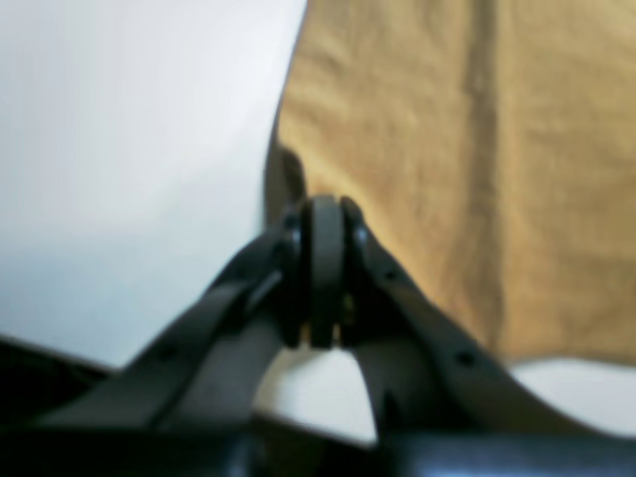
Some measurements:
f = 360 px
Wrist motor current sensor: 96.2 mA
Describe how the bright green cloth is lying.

The cloth is tan rather than bright green, and it lies spread out with some folds.

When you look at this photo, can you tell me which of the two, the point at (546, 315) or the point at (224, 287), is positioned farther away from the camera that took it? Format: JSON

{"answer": "point at (546, 315)"}

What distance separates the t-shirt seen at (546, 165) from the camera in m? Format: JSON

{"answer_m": 0.187}

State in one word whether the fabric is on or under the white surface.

On

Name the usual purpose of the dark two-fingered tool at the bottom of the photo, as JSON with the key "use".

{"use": "gripping and picking up objects"}

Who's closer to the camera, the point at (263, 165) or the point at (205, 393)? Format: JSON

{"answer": "point at (205, 393)"}

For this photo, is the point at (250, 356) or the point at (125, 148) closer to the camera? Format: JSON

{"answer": "point at (250, 356)"}

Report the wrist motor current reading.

96.2 mA

